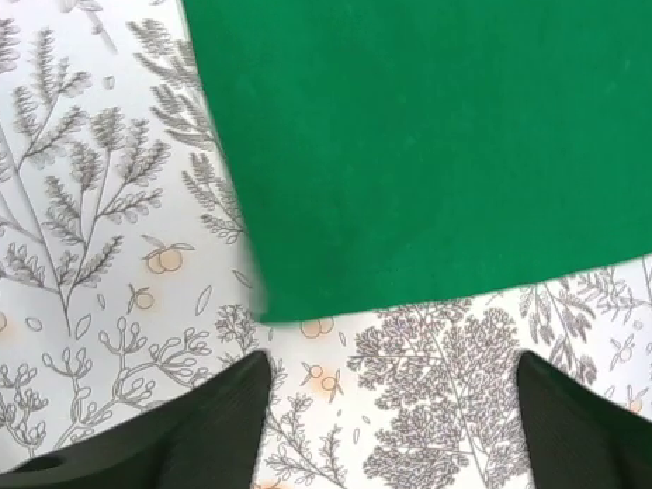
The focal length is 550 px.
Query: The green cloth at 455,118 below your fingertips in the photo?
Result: no
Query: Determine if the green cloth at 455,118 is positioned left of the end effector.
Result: no
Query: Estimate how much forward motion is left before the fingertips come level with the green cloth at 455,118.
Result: about 4.9 in
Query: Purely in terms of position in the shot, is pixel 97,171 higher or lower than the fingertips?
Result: higher
